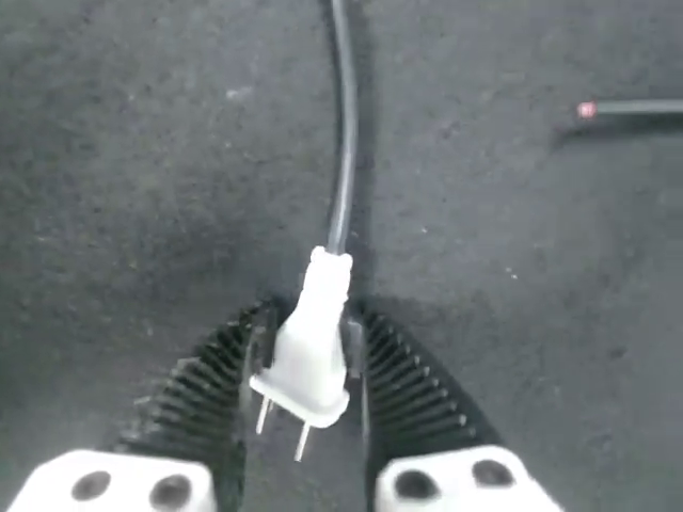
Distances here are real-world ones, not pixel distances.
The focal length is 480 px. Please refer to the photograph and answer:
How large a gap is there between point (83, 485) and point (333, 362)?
0.191 feet

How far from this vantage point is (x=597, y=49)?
9.8 centimetres

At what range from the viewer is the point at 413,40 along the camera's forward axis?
0.097 metres

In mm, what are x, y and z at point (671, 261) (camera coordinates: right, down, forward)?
(80, 3, 116)

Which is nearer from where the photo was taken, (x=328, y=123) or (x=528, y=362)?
(x=328, y=123)

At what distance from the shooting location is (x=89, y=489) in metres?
0.073

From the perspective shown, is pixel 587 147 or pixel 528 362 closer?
pixel 587 147

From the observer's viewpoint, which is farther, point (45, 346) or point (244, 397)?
point (45, 346)

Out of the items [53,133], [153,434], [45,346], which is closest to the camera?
[153,434]

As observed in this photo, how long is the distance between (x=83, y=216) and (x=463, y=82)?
0.089 metres

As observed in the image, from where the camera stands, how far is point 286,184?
10.9 cm

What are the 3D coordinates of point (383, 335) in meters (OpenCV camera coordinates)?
(0.011, 0.020, 0.114)

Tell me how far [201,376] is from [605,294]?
97 millimetres

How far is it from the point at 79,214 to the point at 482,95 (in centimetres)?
9.3

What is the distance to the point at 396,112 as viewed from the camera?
103 millimetres

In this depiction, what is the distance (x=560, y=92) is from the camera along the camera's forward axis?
0.101m

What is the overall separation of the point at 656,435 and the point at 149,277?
0.144 metres

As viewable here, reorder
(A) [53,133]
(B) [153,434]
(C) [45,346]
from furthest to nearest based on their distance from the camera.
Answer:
(C) [45,346]
(A) [53,133]
(B) [153,434]

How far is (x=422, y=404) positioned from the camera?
92 millimetres

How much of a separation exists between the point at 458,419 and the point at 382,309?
3.8 centimetres

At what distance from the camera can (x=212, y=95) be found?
0.101 metres

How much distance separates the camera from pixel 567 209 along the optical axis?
11.1cm

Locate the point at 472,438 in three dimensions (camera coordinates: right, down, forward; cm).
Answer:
(2.4, 3.3, 8.5)
